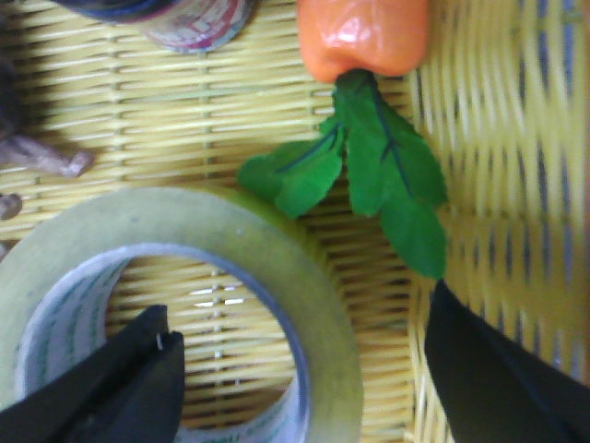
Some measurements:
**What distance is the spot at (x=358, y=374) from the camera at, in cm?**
I'd estimate 12.5cm.

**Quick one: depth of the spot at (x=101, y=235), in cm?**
It's 12.3cm away.

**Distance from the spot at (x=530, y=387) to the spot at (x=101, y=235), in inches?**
Best guess: 4.1in.

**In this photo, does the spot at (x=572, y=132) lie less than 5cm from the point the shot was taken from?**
No.

